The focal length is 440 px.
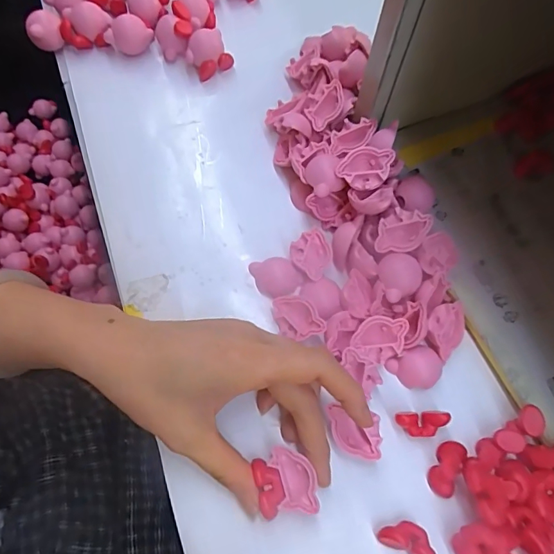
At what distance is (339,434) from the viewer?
10.11 inches

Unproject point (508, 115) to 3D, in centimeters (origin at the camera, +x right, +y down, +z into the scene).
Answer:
(17.8, -12.4, 34.1)

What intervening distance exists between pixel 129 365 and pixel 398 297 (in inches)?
6.43

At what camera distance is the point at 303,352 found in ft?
0.73

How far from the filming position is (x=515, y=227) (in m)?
0.31

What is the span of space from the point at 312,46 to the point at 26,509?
41.7 centimetres

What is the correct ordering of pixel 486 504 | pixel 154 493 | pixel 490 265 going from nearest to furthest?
1. pixel 486 504
2. pixel 490 265
3. pixel 154 493

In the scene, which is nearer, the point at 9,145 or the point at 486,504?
the point at 486,504

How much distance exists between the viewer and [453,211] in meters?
0.31

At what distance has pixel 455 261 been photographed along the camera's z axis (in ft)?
0.96

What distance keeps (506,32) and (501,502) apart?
32.3cm

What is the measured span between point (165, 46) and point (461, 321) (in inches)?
12.47

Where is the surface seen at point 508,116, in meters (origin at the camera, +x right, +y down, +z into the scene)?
(0.177, -0.123, 0.340)

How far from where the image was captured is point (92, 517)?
333 millimetres

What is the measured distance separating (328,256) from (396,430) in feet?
0.39

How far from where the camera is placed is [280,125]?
32.3 cm

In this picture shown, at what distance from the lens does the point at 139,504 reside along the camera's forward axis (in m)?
0.35

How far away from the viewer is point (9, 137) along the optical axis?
2.080ft

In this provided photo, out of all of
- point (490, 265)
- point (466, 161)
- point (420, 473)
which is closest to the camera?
point (420, 473)

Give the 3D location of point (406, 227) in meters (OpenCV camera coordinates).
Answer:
(0.083, -0.032, 0.284)

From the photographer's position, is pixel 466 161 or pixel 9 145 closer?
pixel 466 161

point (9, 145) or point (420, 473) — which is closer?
point (420, 473)

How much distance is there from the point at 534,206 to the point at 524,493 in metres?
0.19
